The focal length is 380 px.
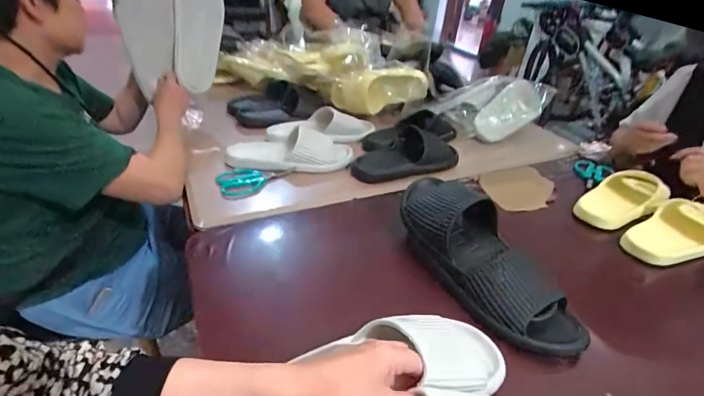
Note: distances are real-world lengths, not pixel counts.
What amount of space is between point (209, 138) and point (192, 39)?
246mm

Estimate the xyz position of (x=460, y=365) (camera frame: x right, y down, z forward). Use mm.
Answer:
(112, 174, 400)

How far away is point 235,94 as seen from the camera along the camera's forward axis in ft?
3.581

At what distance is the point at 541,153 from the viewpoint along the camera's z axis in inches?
42.69

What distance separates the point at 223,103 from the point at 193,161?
0.355 meters

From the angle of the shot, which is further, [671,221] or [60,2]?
[671,221]

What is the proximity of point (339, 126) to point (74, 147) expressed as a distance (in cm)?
52.6

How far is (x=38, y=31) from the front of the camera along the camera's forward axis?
61.8 cm

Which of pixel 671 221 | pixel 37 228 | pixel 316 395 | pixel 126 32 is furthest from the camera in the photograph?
pixel 126 32

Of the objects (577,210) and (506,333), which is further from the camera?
(577,210)

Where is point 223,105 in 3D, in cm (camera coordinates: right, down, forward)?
(-35.4, -25.6, 104.7)

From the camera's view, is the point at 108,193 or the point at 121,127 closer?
the point at 108,193

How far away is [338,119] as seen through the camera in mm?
918

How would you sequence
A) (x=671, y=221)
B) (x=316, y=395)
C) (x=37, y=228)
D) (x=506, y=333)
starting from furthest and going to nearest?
(x=671, y=221), (x=37, y=228), (x=506, y=333), (x=316, y=395)

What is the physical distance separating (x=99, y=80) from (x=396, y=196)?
76.5 centimetres

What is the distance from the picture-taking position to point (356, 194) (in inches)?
29.94

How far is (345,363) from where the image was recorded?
333 mm

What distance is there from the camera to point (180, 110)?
861mm

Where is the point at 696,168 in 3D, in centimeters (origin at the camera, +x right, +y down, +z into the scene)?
(69.8, -6.0, 78.2)

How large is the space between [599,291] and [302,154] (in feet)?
1.888

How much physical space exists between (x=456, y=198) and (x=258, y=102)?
697 millimetres

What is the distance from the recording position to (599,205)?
0.754m

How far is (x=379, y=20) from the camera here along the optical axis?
1.567m
